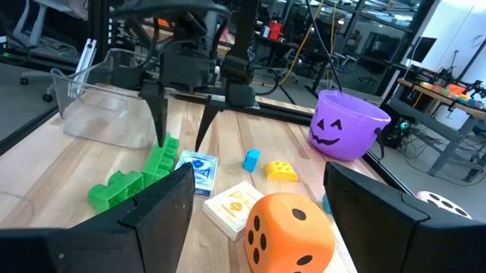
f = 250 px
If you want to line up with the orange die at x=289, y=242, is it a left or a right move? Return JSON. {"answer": "right"}
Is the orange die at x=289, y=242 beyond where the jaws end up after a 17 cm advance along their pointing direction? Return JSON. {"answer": false}
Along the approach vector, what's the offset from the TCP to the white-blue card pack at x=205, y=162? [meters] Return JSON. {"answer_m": 0.286}
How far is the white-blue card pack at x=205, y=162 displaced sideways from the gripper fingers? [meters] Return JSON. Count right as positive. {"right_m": -0.074}
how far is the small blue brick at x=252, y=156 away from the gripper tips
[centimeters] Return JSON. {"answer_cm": 35.9}
